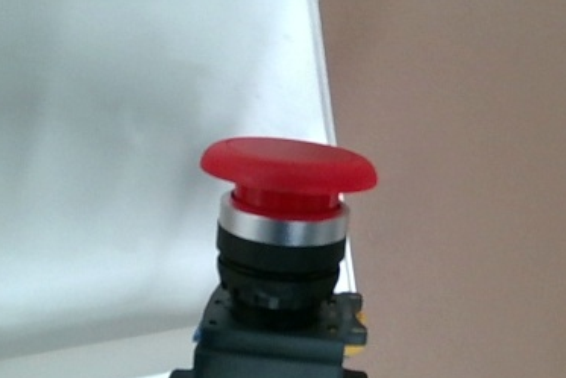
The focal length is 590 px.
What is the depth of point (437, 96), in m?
0.437
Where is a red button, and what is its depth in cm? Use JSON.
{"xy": [287, 179], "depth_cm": 12.3}
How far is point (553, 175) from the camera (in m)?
0.452
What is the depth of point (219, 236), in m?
0.131
